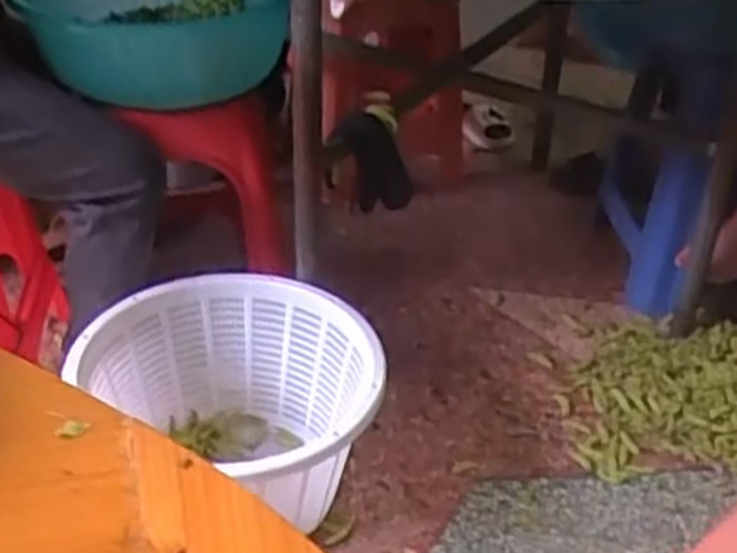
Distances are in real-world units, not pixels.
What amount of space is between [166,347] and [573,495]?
2.096 ft

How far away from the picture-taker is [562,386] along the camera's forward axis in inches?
64.34

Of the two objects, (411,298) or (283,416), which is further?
(411,298)

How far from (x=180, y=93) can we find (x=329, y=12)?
0.685 metres

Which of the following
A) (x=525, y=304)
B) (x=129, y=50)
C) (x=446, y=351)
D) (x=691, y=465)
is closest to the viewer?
(x=129, y=50)

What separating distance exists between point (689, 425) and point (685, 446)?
0.050m

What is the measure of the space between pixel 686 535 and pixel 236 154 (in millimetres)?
867

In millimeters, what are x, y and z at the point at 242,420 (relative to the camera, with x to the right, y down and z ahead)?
(-191, 220, 1478)

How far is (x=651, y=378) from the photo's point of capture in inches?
65.19

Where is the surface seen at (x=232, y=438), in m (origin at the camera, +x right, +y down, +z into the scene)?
(-0.205, 0.246, 1.468)

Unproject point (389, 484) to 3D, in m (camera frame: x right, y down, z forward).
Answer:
(0.031, 0.309, 1.420)

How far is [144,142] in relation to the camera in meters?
1.389

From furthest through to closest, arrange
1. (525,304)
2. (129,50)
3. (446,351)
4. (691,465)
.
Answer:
1. (525,304)
2. (446,351)
3. (691,465)
4. (129,50)

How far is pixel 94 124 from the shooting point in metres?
1.329

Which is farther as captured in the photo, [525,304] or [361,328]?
[525,304]

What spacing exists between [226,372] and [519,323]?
23.74 inches

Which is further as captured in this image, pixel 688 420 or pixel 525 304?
pixel 525 304

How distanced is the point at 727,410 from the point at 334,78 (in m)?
0.917

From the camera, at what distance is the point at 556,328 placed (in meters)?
1.798

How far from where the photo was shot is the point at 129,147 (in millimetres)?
1372

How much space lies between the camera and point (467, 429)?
1.518m

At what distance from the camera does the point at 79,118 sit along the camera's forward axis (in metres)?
1.312

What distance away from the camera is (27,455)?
15.65 inches
